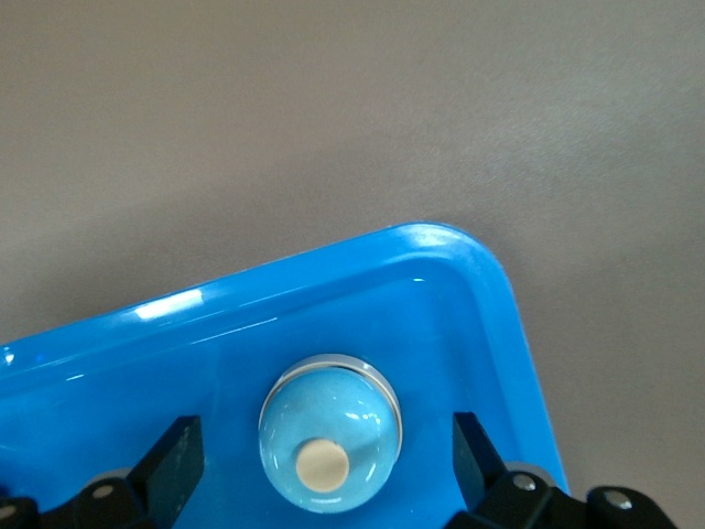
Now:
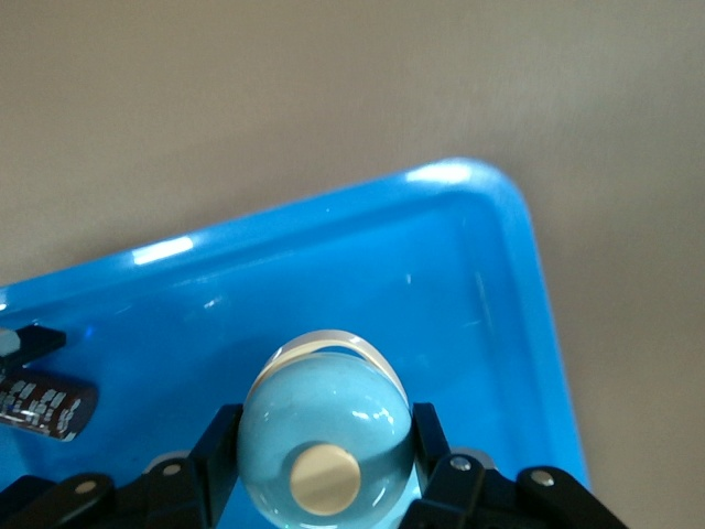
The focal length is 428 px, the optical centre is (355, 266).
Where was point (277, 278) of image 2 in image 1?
[220, 357]
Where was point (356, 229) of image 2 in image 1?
[309, 301]
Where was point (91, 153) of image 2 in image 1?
[17, 217]
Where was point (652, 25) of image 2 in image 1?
[648, 63]
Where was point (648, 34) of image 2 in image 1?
[643, 73]
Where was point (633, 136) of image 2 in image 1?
[635, 187]
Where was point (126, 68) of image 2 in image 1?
[57, 125]
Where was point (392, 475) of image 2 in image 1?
moved
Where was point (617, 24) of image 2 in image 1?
[606, 63]
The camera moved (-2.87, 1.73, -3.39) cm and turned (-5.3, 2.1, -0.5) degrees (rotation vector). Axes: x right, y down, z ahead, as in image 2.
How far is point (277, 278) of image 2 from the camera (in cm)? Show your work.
Match in image 1: (220, 357)
Lens distortion: small
Without the rotation = (220, 357) rotated by (5.3, -2.1, 0.5) degrees = (204, 316)
Shift in x = 204 - 277 = -73 px
Pixels from centre = 204 - 355 = -151 px
Depth = (focal length × move right - pixels from centre × move ahead) / shift = (428 × (-2.87) - (-151) × (-3.39)) / (-73) = (-1228.36 - 511.89) / (-73) = -1740.25 / (-73) = 23.8 cm
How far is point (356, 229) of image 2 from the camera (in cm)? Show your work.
Match in image 1: (309, 301)
Lens distortion: small
Without the rotation = (309, 301) rotated by (5.3, -2.1, 0.5) degrees = (293, 261)
Shift in x = 293 - 356 = -63 px
Pixels from centre = 293 - 355 = -62 px
Depth = (focal length × move right - pixels from centre × move ahead) / shift = (428 × (-2.87) - (-62) × (-3.39)) / (-63) = (-1228.36 - 210.18) / (-63) = -1438.54 / (-63) = 22.8 cm
